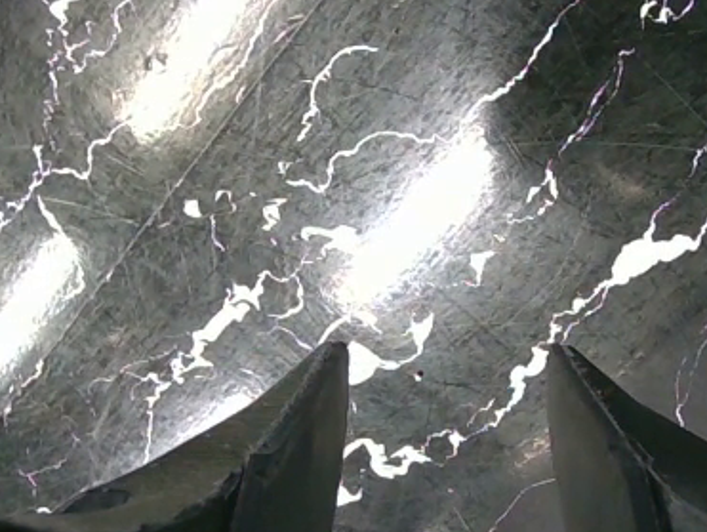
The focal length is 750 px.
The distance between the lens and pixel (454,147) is 9 inches.
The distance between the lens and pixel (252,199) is 10 inches.
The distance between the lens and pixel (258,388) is 12 inches.
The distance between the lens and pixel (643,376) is 9 inches.
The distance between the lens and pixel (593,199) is 9 inches.
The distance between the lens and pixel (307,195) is 10 inches.
